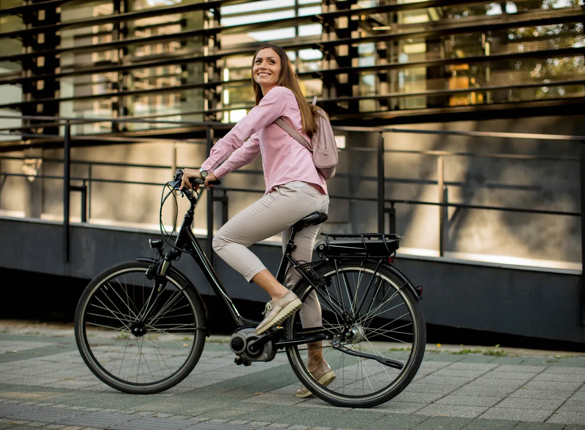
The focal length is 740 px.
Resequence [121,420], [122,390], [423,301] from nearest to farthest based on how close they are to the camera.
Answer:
[121,420]
[122,390]
[423,301]

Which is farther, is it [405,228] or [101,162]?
[101,162]

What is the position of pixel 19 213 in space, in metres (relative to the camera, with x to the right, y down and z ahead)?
(-3.66, -0.02, 9.91)

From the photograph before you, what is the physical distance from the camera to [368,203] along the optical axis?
27.8 ft

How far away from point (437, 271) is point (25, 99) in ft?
27.2

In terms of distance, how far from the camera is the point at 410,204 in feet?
26.5

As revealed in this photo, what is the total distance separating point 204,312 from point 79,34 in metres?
8.74

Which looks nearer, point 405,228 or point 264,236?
point 264,236

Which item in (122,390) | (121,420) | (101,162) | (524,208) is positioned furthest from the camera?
(101,162)

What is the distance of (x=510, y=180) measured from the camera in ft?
25.2

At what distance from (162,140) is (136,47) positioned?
333 cm

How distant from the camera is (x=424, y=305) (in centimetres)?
636

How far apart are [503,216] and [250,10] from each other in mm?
4843

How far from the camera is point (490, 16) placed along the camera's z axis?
8430mm

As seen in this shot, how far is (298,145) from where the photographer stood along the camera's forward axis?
13.1 feet

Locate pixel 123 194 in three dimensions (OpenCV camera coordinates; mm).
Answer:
(-2269, -273, 9938)

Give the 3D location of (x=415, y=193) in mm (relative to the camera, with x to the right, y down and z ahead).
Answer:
(1391, -239, 8320)

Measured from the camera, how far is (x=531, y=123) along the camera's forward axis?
26.2 ft

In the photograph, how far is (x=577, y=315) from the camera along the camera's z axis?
578 cm

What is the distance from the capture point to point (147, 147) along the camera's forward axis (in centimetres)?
1041

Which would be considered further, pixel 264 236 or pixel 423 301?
pixel 423 301

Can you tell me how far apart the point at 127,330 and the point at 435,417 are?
185cm

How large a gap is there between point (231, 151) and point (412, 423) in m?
1.67
